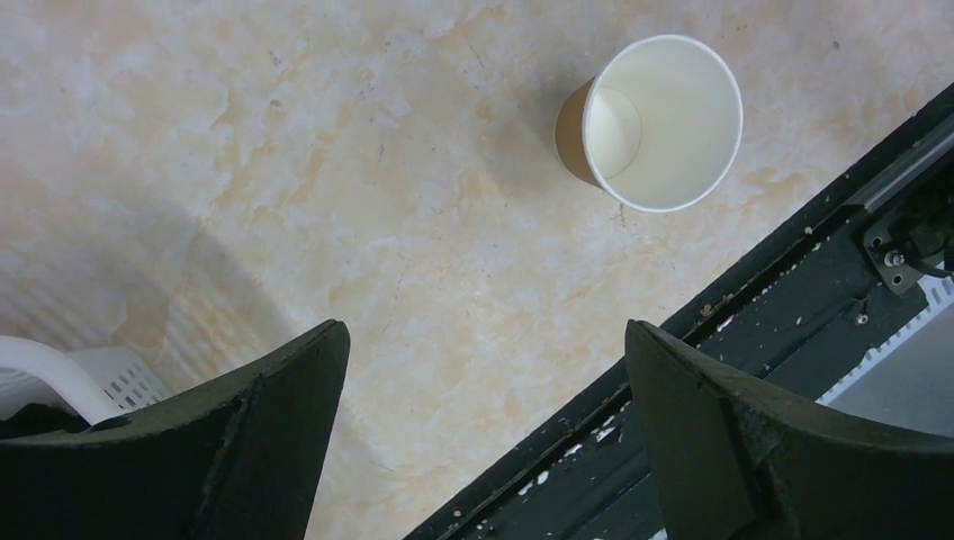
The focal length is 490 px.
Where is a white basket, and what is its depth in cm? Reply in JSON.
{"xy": [71, 376], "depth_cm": 21.0}
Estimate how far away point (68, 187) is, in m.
0.29
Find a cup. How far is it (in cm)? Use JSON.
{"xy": [647, 129], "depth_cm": 32.9}
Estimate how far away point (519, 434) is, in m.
0.38
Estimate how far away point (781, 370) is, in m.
0.40
